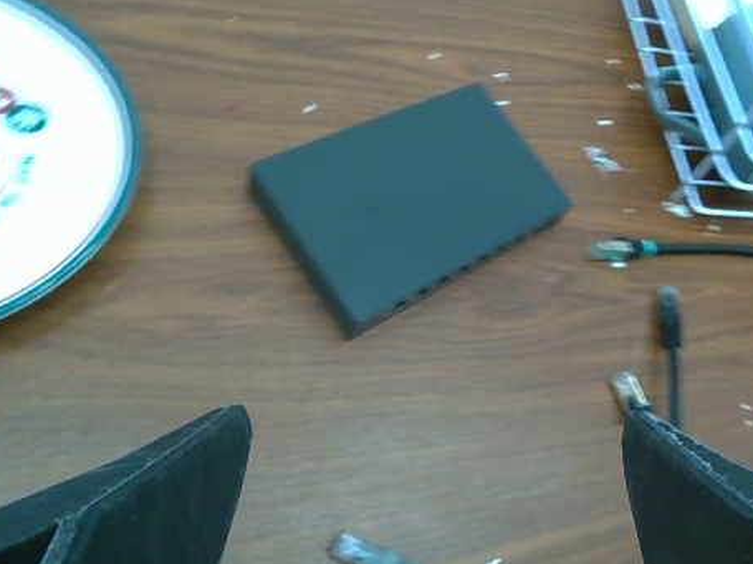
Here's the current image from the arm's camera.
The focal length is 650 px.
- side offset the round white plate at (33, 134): Left 20cm.
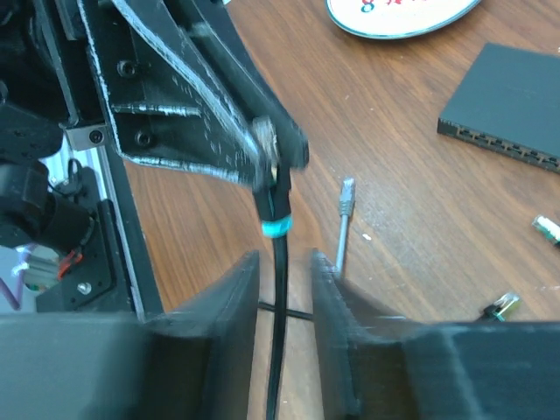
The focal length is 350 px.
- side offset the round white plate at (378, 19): Right 11cm.
